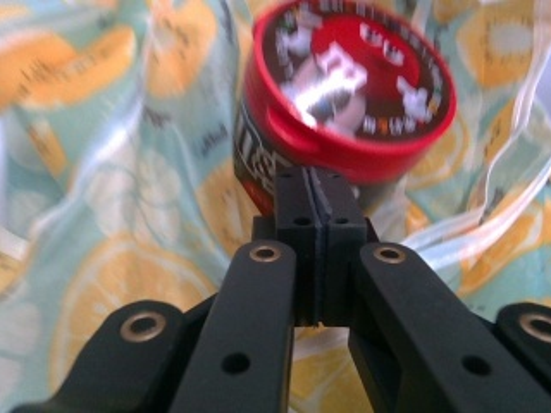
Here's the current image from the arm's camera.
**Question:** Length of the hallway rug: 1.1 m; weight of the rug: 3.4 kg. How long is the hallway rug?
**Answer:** The hallway rug is 1.1 m long.

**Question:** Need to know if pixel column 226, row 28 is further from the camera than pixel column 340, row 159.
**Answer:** yes

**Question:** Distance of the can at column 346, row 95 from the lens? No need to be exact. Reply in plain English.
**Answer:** Measured from the camera, the can at column 346, row 95 is 10 centimetres away.

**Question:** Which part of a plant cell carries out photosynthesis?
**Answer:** The chloroplast

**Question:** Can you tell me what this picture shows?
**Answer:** A black gripper with its jaws close together is in front of a round container with a red lid, on a crinkled fruit-patterned sheet.

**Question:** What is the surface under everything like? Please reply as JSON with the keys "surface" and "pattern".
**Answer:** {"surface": "crinkled, shiny sheet", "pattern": "orange and yellow fruit on pale blue-green"}

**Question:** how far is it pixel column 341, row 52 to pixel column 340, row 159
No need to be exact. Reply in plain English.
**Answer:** The segment joining pixel column 341, row 52 and pixel column 340, row 159 has a length of 3 centimetres.

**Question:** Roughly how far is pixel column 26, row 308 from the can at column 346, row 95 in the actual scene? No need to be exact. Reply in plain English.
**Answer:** Taking depth into account, pixel column 26, row 308 and the can at column 346, row 95 are 10 centimetres apart.

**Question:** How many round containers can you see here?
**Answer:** There is one round container.

